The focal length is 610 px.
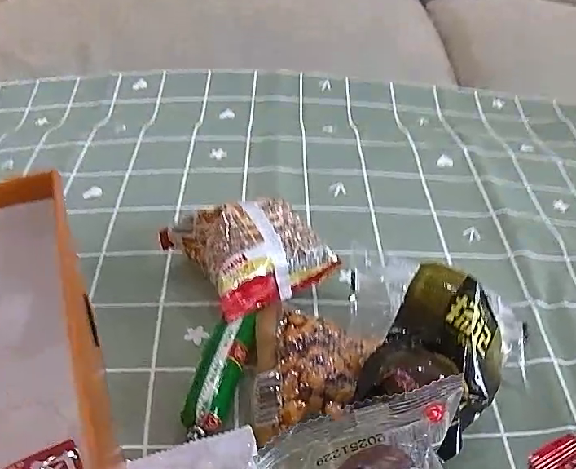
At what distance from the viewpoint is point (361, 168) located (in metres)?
0.49

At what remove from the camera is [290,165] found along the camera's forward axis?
1.607 ft

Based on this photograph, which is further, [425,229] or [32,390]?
[425,229]

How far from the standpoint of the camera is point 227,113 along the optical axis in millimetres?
557

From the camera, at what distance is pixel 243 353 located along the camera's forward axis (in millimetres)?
315

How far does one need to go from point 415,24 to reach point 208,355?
631 mm

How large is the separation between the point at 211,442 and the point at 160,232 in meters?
0.15

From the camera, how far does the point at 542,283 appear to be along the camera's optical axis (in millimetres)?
391

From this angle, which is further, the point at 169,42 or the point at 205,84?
the point at 169,42

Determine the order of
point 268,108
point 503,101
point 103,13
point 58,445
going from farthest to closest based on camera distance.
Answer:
point 103,13
point 503,101
point 268,108
point 58,445

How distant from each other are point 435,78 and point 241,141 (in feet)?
0.89

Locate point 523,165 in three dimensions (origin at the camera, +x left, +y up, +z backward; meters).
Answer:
(-0.208, 0.068, -0.522)

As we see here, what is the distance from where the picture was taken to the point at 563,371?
0.33 m

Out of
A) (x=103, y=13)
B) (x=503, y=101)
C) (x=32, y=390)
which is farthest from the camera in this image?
(x=103, y=13)

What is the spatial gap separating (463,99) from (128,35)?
397 millimetres

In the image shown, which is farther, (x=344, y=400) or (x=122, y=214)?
(x=122, y=214)

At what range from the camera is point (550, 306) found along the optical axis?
0.38m

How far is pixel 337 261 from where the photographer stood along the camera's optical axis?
0.37 meters

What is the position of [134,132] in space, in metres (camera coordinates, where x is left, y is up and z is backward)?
(0.137, 0.093, -0.527)

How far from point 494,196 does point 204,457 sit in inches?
12.47

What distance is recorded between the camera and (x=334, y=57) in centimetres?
67.2

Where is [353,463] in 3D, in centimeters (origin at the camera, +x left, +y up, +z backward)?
(-1.6, -5.7, -14.5)

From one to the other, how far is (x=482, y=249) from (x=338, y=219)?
105 mm
